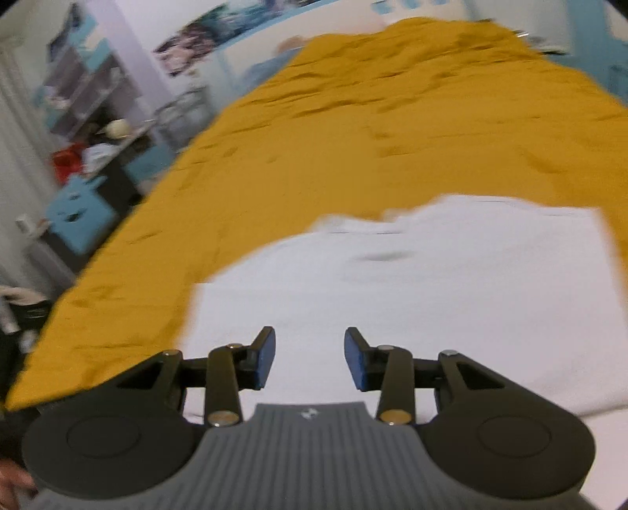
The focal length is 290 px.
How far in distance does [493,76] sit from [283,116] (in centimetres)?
71.4

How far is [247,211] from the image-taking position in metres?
0.53

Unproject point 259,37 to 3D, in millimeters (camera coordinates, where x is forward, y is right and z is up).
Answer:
(1409, -333, 1423)

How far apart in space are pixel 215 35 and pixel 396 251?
2036 millimetres

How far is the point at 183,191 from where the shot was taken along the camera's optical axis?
782 millimetres

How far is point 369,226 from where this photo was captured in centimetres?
36.8

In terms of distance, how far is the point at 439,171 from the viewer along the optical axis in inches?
15.25

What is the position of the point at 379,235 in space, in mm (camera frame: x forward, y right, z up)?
(351, 81, 37)

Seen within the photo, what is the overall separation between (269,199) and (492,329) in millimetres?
439

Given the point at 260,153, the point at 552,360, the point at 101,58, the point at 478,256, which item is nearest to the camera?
the point at 552,360

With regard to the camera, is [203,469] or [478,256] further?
[478,256]

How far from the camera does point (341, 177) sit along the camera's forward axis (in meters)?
0.49

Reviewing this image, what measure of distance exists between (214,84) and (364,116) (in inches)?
65.07

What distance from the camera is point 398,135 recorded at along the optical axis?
1.675 feet

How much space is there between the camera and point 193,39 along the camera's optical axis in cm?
146.9

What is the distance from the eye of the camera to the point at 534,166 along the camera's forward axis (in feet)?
1.00

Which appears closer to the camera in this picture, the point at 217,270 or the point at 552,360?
the point at 552,360

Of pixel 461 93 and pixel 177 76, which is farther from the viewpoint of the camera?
pixel 177 76

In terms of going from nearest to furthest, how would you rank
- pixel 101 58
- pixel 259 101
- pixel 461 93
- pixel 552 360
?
pixel 552 360, pixel 461 93, pixel 259 101, pixel 101 58

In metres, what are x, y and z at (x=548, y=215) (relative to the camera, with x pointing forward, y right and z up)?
(0.247, 0.263, 0.056)

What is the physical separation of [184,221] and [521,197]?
64.1cm

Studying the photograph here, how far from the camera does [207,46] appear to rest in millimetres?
1512

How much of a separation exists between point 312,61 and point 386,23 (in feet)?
1.89
